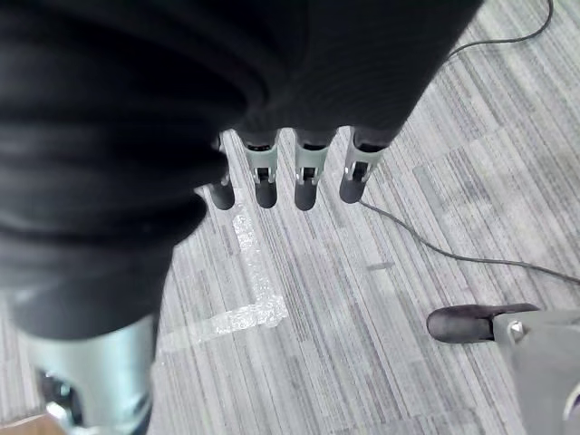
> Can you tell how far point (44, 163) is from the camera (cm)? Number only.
6.6
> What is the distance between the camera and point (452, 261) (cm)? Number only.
58.2
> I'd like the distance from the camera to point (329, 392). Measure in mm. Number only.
681
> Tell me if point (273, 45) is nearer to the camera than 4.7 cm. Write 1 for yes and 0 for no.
0
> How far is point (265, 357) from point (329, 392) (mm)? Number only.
176
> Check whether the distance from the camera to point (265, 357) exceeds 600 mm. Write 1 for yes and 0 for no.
1
